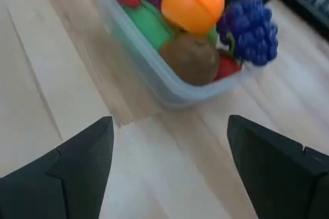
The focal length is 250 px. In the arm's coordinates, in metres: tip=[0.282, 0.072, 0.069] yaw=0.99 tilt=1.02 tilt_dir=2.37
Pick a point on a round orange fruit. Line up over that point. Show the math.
Round orange fruit: at (193, 2)
Going straight down, the gripper lands at: (122, 181)
Offset right in the picture ≈ 0.031 m
Offset up in the picture ≈ 0.122 m
Picture right, in the arm's axes = (cos(yaw), sin(yaw)) = (cos(0.99), sin(0.99)) = (0.549, 0.836)
Picture up, in the arm's axes = (-sin(yaw), cos(yaw)) = (-0.836, 0.549)
Move = offset right · picture right + offset up · picture up = 0.031 · (0.549, 0.836) + 0.122 · (-0.836, 0.549) = (-0.085, 0.093) m
New position = tip + move = (0.282, 0.072) + (-0.085, 0.093) = (0.197, 0.165) m
Distance to move = √((-0.085)² + 0.093²) = 0.126 m
Lined up already (within 0.02 m)? 0.126 ≥ 0.02, so no
